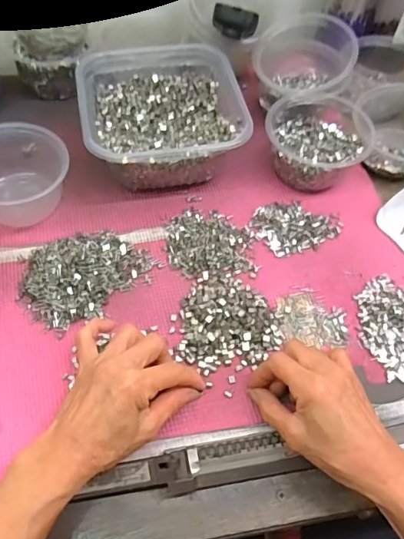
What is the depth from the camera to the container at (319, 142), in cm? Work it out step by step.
Opposite edges: (266, 132), (375, 132)
True size parallel to the image plane ~ 12.6 cm
Size in pixels = 375 - 266 = 109 px
Focal length ~ 460 px
Distance = focal length * true size / size in pixels = 460 * 12.6 / 109 = 53.2 cm
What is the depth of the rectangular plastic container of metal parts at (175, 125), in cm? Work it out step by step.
Opposite edges: (79, 116), (251, 116)
True size parallel to the image plane ~ 19.9 cm
Size in pixels = 251 - 79 = 172 px
Distance = focal length * true size / size in pixels = 460 * 19.9 / 172 = 53.2 cm
